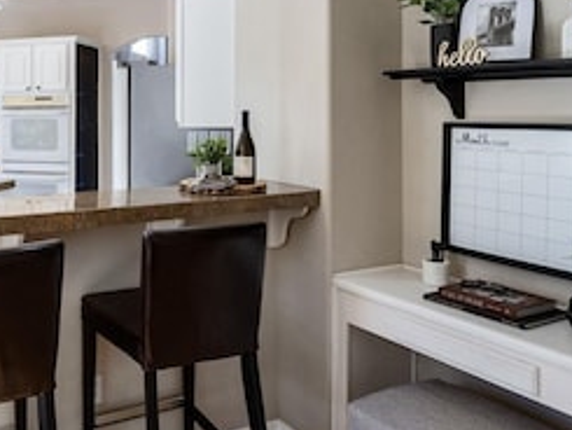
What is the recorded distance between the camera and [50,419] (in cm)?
163

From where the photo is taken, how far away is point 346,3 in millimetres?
2467

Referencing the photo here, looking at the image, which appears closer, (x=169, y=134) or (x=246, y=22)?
(x=246, y=22)

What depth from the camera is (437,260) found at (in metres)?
2.48

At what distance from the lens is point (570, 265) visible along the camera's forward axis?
7.41 feet

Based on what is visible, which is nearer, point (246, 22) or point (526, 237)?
point (526, 237)

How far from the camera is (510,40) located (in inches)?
88.2

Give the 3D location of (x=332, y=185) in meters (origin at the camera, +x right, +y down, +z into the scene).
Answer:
(0.15, -0.12, 2.51)

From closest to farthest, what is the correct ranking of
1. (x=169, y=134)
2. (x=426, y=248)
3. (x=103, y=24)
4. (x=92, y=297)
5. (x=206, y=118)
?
(x=92, y=297), (x=426, y=248), (x=206, y=118), (x=169, y=134), (x=103, y=24)

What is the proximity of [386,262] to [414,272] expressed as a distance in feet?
0.34

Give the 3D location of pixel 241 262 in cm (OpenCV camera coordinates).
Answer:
(-15, 14, 201)

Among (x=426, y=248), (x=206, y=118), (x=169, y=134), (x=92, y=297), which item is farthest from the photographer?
(x=169, y=134)

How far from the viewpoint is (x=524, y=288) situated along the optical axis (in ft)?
7.98

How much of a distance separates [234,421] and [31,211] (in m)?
1.35

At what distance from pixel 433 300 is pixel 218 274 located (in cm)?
74

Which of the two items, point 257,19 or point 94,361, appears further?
point 257,19

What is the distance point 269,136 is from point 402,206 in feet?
1.92

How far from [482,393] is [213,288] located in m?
1.06

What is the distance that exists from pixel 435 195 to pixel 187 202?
0.98m

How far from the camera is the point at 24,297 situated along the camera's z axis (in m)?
1.57

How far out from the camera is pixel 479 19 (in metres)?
2.31

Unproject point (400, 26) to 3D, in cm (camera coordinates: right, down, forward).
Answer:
(43, -75, 266)

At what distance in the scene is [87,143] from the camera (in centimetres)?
589
